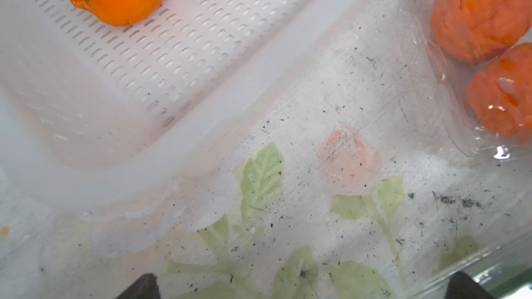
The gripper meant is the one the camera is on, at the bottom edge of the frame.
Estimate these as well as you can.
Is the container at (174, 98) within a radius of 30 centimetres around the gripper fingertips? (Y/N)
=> Y
